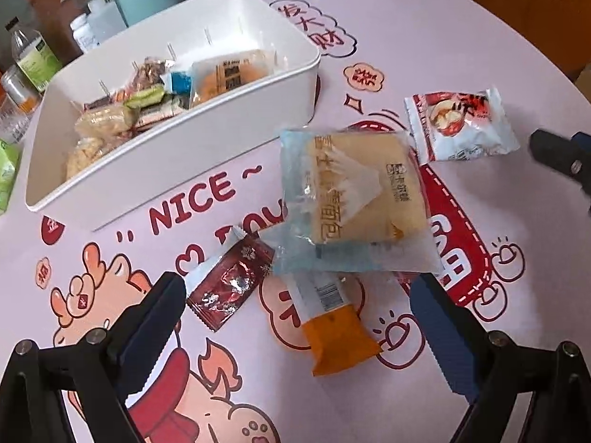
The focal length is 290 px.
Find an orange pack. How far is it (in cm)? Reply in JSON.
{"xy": [340, 342], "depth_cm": 18.0}
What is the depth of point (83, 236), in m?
0.27
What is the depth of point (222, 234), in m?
0.26
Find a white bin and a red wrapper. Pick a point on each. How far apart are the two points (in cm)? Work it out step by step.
White bin: pixel (216, 22), depth: about 36.9 cm
Red wrapper: pixel (242, 269), depth: about 22.4 cm
Offset across the image: about 32.4 cm
Depth offset = 36.9 - 22.4 = 14.5 cm
Total distance = sqrt(offset across the image^2 + depth offset^2) = sqrt(32.4^2 + 14.5^2) = 35.5 cm
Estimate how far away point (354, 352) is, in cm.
17.6
